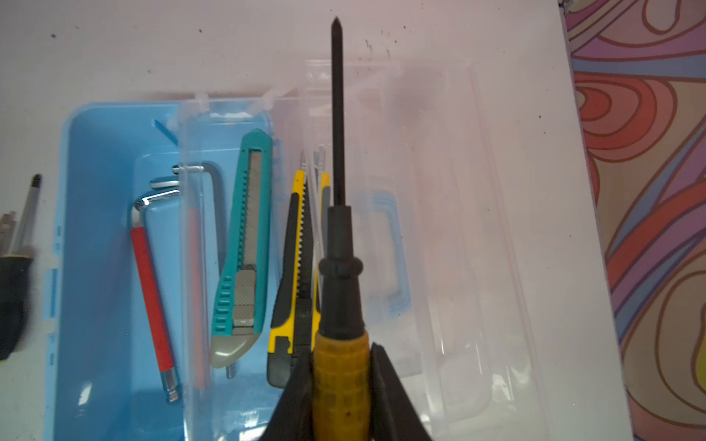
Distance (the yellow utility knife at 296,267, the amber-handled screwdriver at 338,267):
0.10 metres
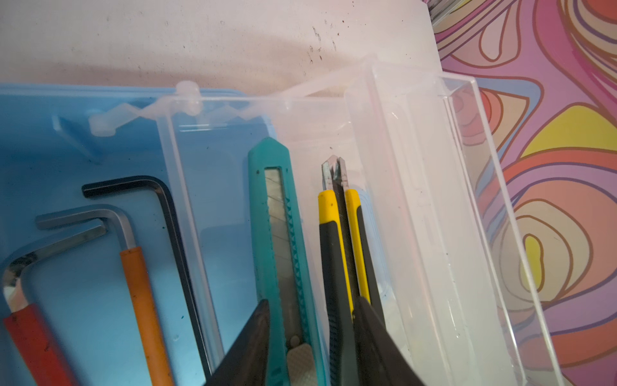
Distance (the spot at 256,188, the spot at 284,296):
0.05 metres
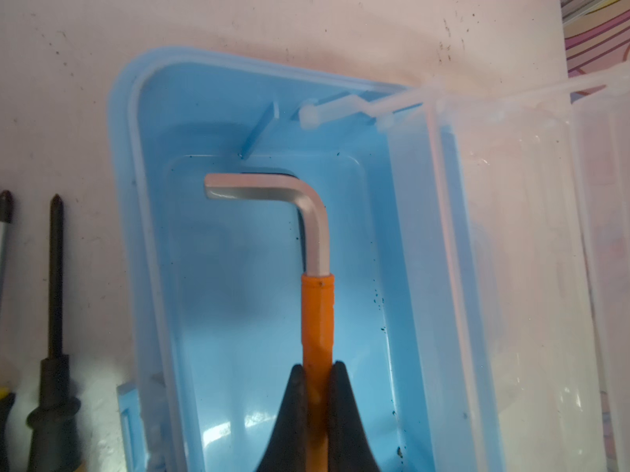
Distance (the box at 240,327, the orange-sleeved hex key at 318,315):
0.08 metres
